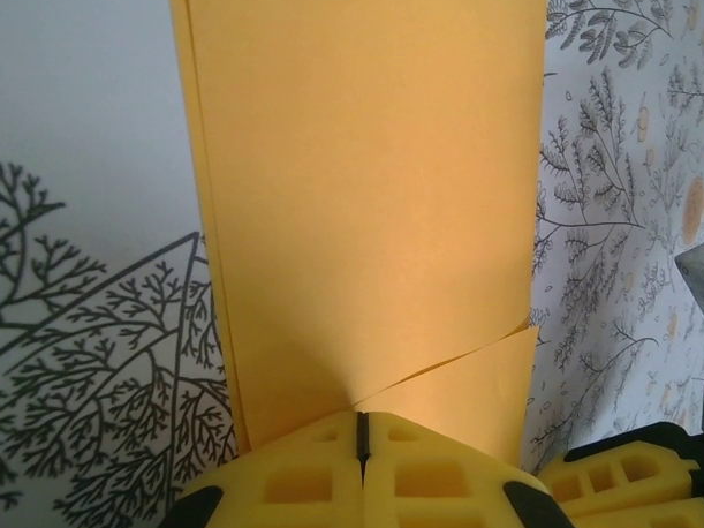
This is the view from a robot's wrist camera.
Query: Work out how far the paper seen at [362, 200] is from the camera's viewpoint. Report lengths in cm. Leave out the unit.
Result: 8.9
Query: Please verify whether the lens is less than 13 cm from the point at [577, 398]. (yes/no)
Result: No
Query: Camera distance of the point at [142, 394]? Report lengths in cm. Leave out the unit.
Result: 6.6
